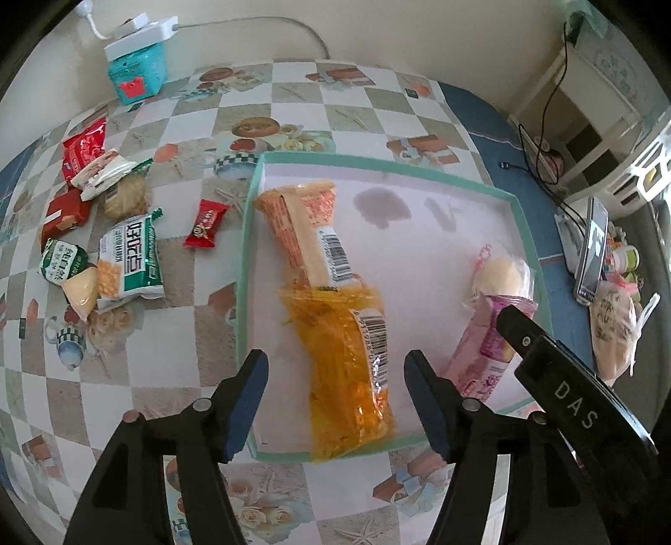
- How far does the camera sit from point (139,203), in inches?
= 6.8
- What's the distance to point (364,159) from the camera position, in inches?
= 8.2
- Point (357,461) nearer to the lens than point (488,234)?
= yes
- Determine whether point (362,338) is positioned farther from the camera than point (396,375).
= no
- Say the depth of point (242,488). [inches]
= 5.6
